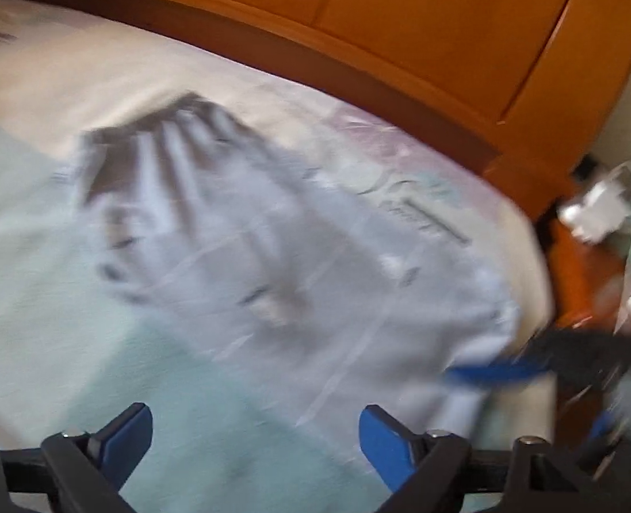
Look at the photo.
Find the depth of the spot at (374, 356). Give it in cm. 24.7 centimeters
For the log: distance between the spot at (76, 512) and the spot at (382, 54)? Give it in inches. 21.3 inches
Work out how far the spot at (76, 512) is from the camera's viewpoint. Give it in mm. 57 millimeters
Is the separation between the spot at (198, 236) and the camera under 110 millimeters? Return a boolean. False
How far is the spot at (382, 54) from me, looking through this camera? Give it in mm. 490 millimeters
